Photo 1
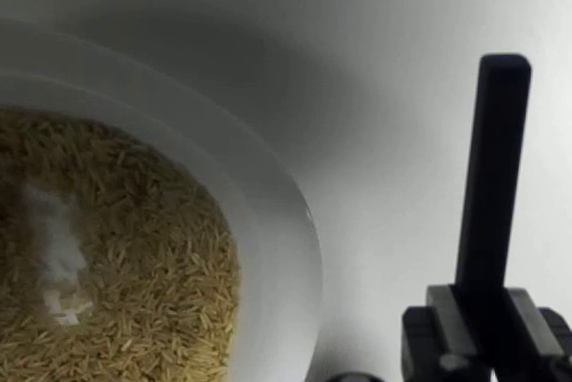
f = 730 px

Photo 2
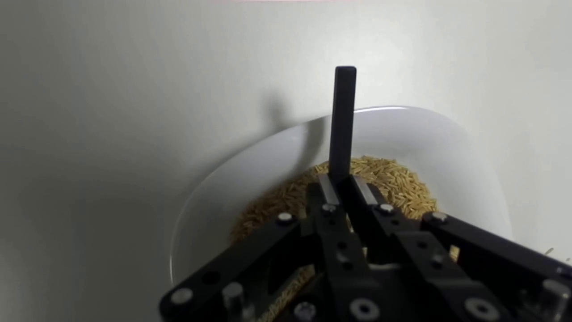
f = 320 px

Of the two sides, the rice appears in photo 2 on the right.
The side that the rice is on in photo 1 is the left.
